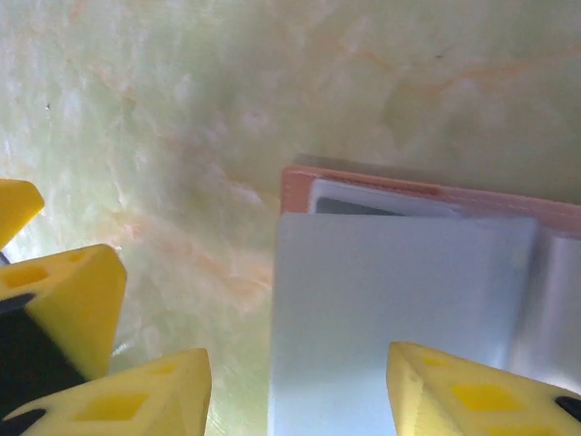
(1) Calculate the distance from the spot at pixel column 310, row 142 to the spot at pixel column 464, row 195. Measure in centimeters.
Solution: 5.7 cm
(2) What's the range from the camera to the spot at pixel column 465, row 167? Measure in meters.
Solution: 0.109 m
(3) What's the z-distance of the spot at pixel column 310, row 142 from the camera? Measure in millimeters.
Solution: 140 mm
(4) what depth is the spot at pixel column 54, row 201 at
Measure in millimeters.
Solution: 292 mm
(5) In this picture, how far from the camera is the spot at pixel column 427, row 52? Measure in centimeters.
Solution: 11.1 cm
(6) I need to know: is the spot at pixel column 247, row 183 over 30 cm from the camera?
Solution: no
